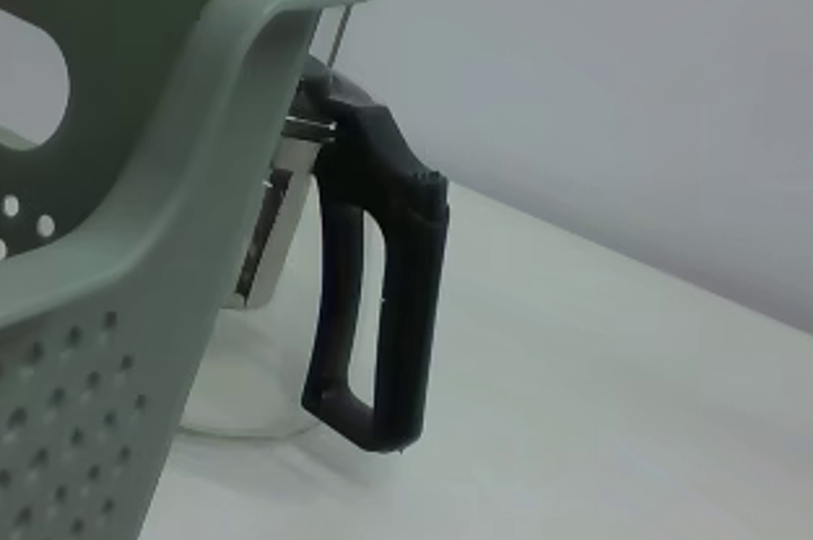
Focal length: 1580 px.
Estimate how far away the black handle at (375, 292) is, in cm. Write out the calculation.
Actual size: about 10.8 cm
Edge pixels: (374, 450), (377, 105)
Size in the image = sqrt((377 - 374)^2 + (450 - 105)^2) = 345 px
Distance = focal length * actual size / size in the image = 1580 * 10.8 / 345 = 49.5 cm
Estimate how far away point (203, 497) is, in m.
0.479
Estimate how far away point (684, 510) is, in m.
0.574
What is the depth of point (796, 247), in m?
0.841
